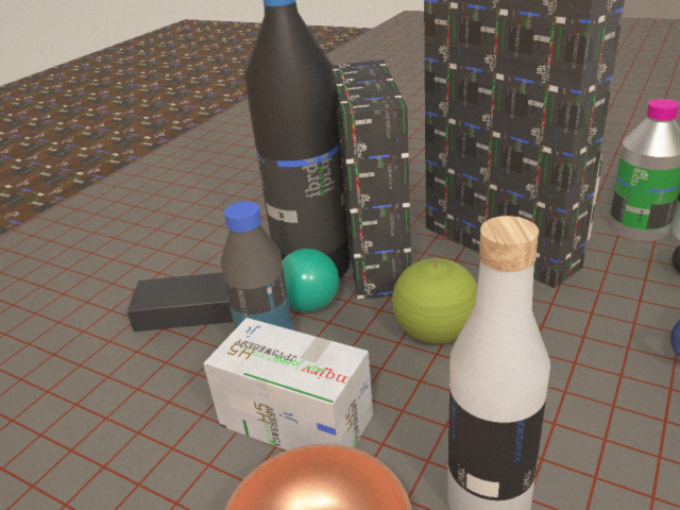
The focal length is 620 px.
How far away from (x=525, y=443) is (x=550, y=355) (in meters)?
0.21

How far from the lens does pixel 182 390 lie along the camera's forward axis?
0.58 meters

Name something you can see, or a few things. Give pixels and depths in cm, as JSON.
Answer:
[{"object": "ball", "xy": [309, 279], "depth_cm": 62.3}, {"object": "box", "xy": [374, 174], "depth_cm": 59.6}, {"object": "bottle", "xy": [498, 378], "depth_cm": 35.9}]

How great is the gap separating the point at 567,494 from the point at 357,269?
294 millimetres

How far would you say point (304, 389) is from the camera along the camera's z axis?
1.529 feet

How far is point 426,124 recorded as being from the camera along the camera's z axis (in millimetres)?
713

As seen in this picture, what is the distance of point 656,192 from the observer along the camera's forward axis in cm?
69.2

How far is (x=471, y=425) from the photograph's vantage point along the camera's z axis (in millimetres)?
385

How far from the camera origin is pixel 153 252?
2.608 feet

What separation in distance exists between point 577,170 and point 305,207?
0.886ft

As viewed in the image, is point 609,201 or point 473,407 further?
point 609,201

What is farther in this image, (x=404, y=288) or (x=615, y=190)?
(x=615, y=190)

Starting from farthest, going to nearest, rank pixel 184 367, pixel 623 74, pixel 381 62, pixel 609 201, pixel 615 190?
pixel 623 74 → pixel 609 201 → pixel 615 190 → pixel 381 62 → pixel 184 367

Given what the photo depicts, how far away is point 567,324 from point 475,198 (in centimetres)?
17.3

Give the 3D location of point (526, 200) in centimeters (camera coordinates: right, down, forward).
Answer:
(19.3, -5.6, 64.4)

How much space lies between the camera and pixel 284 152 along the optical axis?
61.5cm

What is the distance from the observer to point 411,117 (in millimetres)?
1114

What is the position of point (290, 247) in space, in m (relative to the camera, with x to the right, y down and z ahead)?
(-0.054, -0.009, 0.678)
